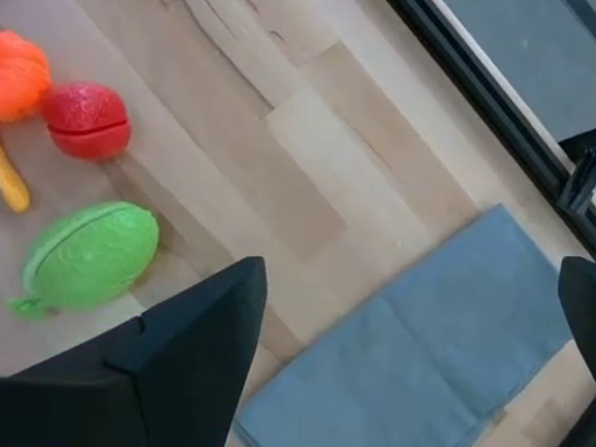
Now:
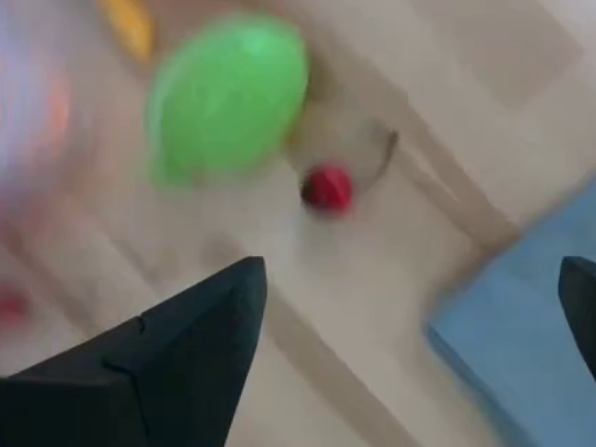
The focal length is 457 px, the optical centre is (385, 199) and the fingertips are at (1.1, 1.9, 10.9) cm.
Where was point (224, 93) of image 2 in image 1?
[97, 249]
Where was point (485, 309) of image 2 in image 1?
[280, 404]
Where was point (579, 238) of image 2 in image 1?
[345, 351]
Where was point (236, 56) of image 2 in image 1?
[110, 224]
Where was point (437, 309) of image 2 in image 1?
[243, 406]
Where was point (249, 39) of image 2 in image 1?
[122, 214]
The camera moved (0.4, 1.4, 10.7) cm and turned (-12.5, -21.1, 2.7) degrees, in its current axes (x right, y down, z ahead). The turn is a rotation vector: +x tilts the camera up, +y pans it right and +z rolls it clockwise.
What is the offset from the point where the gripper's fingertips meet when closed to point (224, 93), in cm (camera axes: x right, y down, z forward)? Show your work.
In image 1: (97, 249)
Lens distortion: small
Without the rotation = (97, 249) rotated by (12.5, 21.1, -2.7) degrees = (296, 156)
Parallax in x = 296 - 224 = 72 px
Pixels from centre = 296 - 385 = -89 px
Depth = (focal length * move right - pixels from centre * move ahead) / parallax = (457 * 0.4 - (-89) * 10.7) / 72 = (182.8 - (-952.3)) / 72 = 1135.1 / 72 = 15.8 cm
Right of the camera = (x - centre x) * depth / focal length = (224 - 385) * 15.8 / 457 = -5.6 cm
Down from the camera = (y - centre y) * depth / focal length = (93 - 199) * 15.8 / 457 = -3.7 cm
Offset = (right, down, depth) - fingertips = (-5.6, -3.7, 15.8) - (1.1, 1.9, 10.9) = (-6.7, -5.6, 4.9) cm
Between the fingers? no
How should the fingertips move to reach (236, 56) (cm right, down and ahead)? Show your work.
In image 1: (110, 224)
Lens distortion: small
Without the rotation = (110, 224) rotated by (12.5, 21.1, -2.7) degrees = (303, 134)
Parallax in y = 134 - 56 = 78 px
Pixels from centre = 134 - 199 = -65 px
Depth = (focal length * move down - pixels from centre * move ahead) / parallax = (457 * 1.4 - (-65) * 10.7) / 78 = (639.8 - (-695.5)) / 78 = 1335.3 / 78 = 17.1 cm
Right of the camera = (x - centre x) * depth / focal length = (236 - 385) * 17.1 / 457 = -5.6 cm
Down from the camera = (y - centre y) * depth / focal length = (56 - 199) * 17.1 / 457 = -5.4 cm
Offset = (right, down, depth) - fingertips = (-5.6, -5.4, 17.1) - (1.1, 1.9, 10.9) = (-6.7, -7.3, 6.2) cm
Between the fingers? no
